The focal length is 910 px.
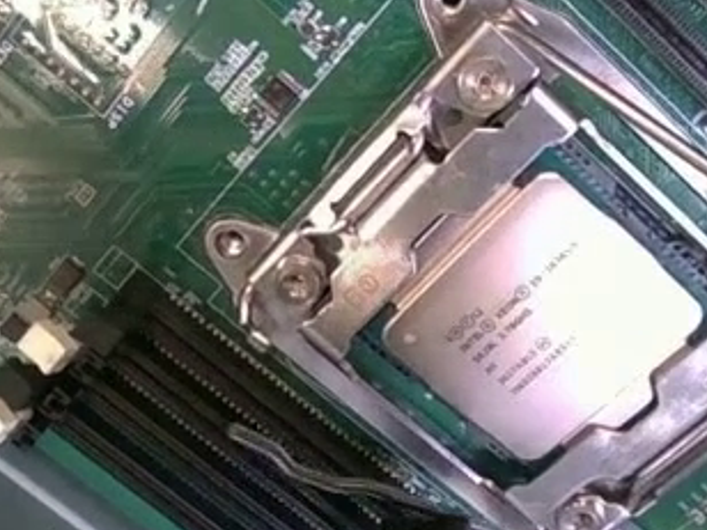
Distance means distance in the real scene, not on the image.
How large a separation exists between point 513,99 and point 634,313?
0.042 m

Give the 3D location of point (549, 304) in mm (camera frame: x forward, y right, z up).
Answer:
(152, 33, -7)

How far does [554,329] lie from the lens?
15.4cm

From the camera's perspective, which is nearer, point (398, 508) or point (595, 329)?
point (595, 329)

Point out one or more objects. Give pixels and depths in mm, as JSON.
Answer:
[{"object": "cpu", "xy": [542, 338], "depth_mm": 154}]

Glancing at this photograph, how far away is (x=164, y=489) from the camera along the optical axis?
0.179 m

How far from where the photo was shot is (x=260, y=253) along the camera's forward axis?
162 mm

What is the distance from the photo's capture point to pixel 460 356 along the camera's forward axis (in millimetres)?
157

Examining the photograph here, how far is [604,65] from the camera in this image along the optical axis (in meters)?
0.142

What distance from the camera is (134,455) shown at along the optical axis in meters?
0.177

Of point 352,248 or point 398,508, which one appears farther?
point 398,508

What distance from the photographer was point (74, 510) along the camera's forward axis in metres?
0.182

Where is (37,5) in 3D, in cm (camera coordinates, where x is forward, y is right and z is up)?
(15.1, -5.3, 4.3)

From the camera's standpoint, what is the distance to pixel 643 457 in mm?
163

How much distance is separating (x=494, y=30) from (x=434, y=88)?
1.3cm

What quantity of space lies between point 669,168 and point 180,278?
88 millimetres

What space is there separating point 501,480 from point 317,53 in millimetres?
86
